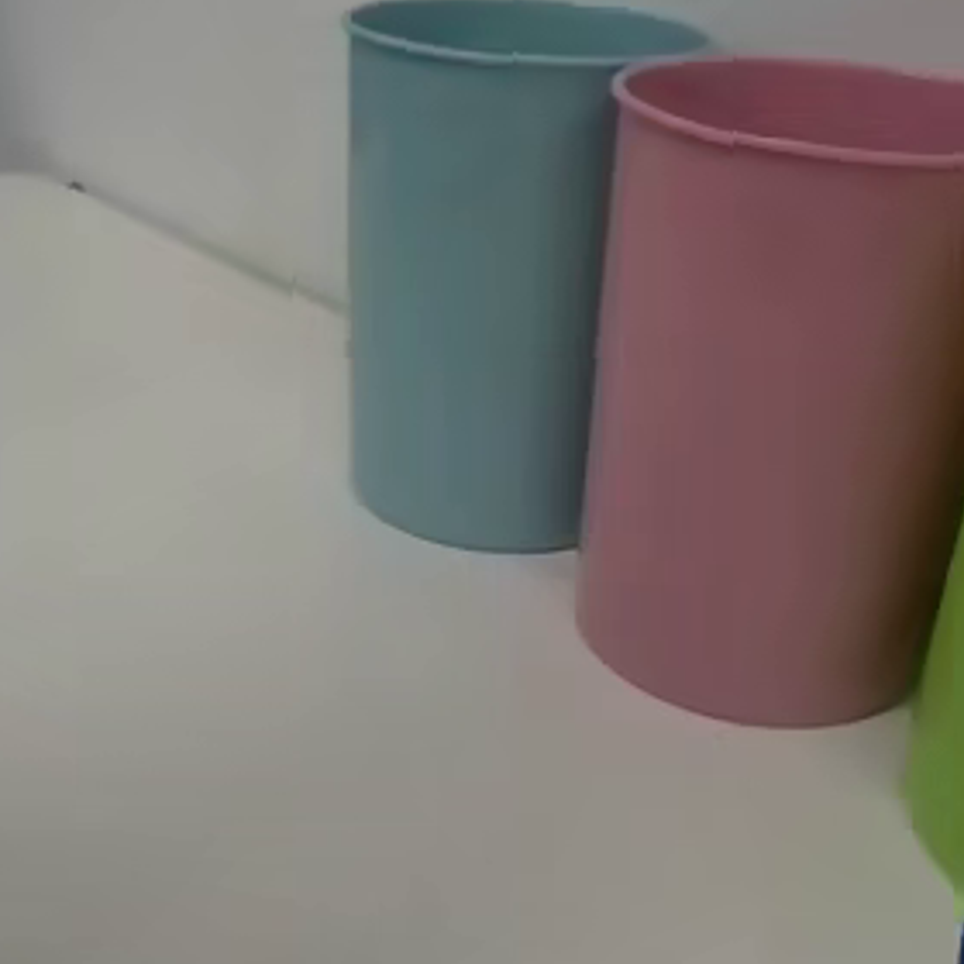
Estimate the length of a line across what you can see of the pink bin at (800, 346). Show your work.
Physical size ≈ 26.5 cm
Edge pixels: (799, 725), (850, 66)
Size in pixels = sqrt((850 - 799)^2 + (725 - 66)^2) = 661 px
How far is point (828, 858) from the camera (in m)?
0.463
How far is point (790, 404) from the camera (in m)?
0.457
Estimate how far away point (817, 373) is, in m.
0.448
